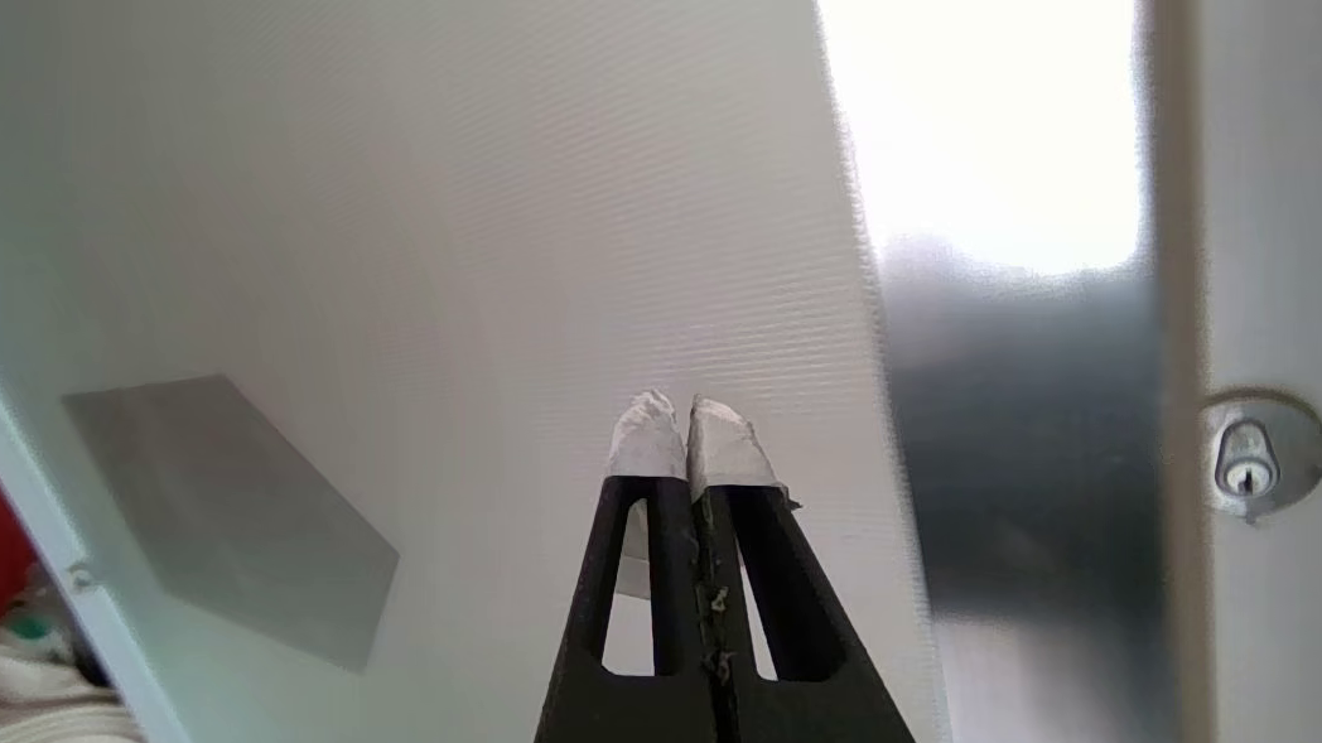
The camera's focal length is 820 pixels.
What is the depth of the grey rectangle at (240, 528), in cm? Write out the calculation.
Real size ≈ 20.0 cm
Endpoints: (105, 391), (367, 657)
Apparent size = √((367 − 105)² + (657 − 391)²) = 373 px
Distance from the camera = focal length × real size ÷ apparent size = 820 × 20.0 ÷ 373 = 44.0 cm
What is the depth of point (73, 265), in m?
0.409
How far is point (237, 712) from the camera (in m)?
0.510
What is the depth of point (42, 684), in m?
0.542
